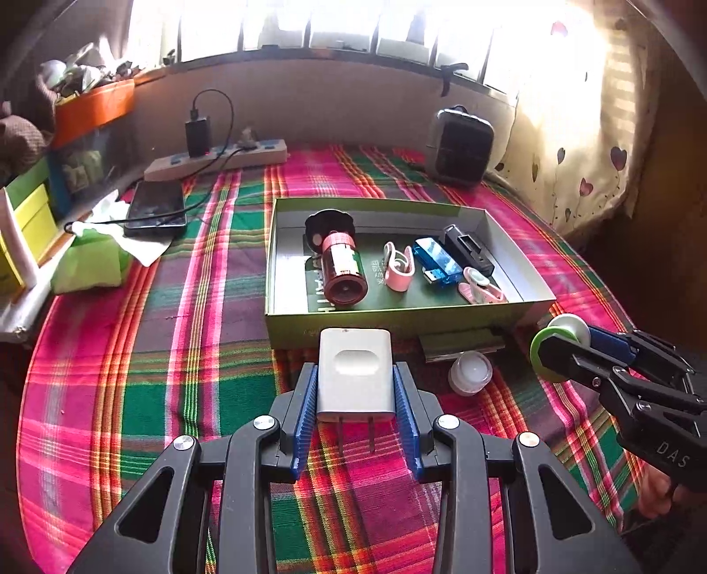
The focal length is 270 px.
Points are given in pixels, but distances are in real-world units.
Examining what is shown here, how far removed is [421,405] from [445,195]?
15.03 inches

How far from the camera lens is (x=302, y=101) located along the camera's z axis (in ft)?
1.47

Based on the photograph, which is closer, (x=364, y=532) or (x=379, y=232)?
(x=364, y=532)

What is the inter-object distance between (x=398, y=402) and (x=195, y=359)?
0.454 feet

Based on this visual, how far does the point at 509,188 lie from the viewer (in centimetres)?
49.7

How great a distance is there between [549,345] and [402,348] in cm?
10.0

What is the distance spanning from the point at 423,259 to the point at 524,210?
35.1 centimetres

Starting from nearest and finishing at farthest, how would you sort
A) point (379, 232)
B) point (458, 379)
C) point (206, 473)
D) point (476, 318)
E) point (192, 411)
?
point (206, 473), point (192, 411), point (458, 379), point (476, 318), point (379, 232)

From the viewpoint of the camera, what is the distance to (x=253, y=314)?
0.19 m

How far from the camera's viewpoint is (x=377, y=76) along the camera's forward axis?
1.411ft

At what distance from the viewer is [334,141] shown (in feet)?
1.72

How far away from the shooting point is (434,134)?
1.248 feet

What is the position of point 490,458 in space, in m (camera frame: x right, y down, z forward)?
(0.041, 0.047, 0.063)

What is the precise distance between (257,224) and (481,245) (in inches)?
10.05

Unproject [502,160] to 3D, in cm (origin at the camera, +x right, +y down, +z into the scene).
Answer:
(38.9, -36.6, 56.3)

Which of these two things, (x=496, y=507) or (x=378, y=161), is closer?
(x=496, y=507)

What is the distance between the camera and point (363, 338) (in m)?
0.12

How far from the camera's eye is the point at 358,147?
1.679 feet

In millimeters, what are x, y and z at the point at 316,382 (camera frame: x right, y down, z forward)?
(-15, 34, 110)

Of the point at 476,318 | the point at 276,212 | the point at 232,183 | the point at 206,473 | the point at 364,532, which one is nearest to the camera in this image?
the point at 206,473

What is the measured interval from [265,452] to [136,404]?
133 millimetres

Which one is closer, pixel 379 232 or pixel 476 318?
pixel 476 318

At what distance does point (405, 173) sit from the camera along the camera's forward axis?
434mm
